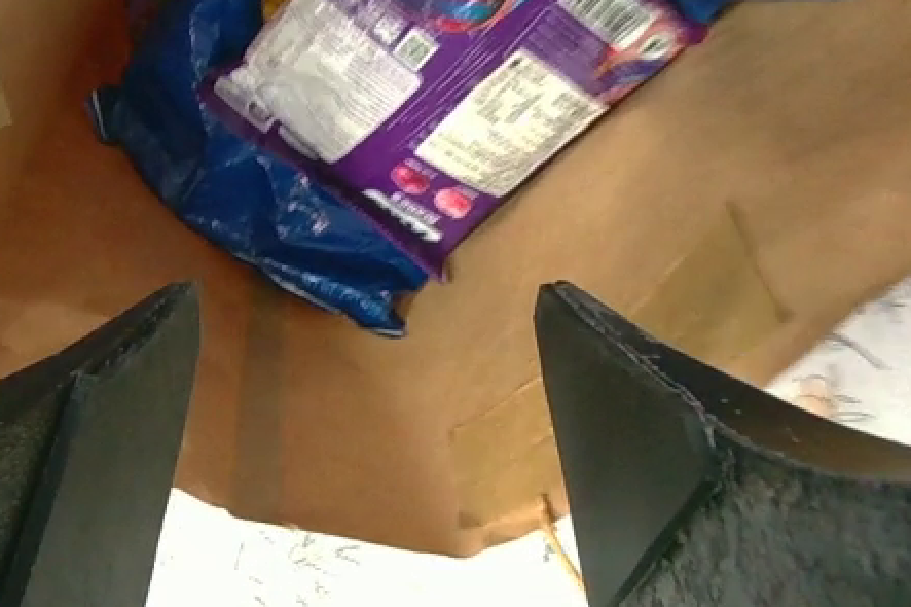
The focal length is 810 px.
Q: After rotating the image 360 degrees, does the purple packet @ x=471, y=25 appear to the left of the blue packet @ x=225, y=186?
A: no
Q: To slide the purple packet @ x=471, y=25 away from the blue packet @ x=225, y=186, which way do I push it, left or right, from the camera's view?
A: right
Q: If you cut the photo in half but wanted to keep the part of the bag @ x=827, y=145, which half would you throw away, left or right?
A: left
